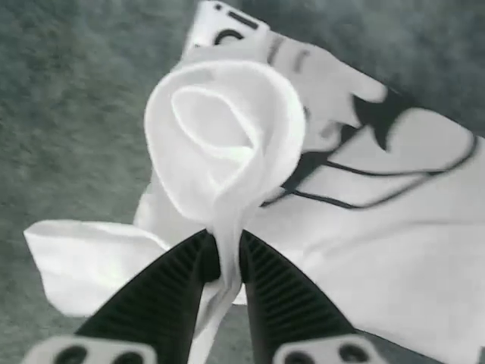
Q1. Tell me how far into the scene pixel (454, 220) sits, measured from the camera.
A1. 18.6 centimetres

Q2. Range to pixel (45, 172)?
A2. 17.9 centimetres

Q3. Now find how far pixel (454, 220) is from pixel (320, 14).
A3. 12.9 centimetres

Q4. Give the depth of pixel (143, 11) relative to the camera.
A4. 14.9 centimetres

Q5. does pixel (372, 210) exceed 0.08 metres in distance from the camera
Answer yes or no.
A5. yes

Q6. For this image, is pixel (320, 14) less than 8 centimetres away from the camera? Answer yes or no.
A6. no

